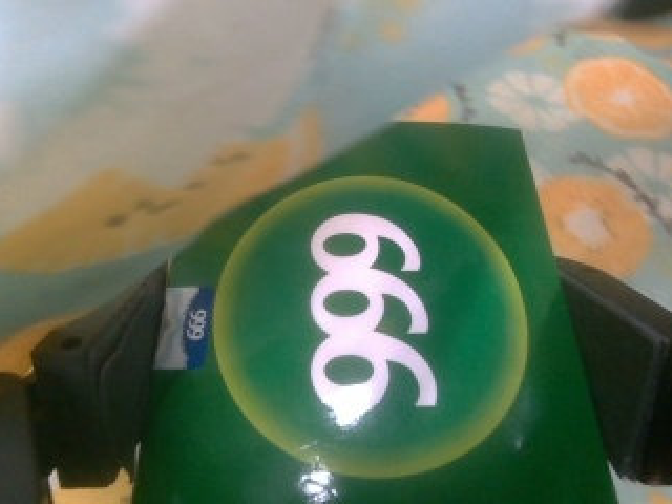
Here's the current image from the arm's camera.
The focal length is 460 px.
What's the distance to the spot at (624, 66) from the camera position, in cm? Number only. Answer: 23.3
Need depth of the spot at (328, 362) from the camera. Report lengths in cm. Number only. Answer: 6.7
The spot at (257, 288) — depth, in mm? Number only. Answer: 73
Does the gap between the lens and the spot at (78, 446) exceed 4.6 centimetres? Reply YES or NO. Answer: YES
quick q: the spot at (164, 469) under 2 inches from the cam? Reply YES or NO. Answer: NO
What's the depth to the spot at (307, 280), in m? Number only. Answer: 0.073
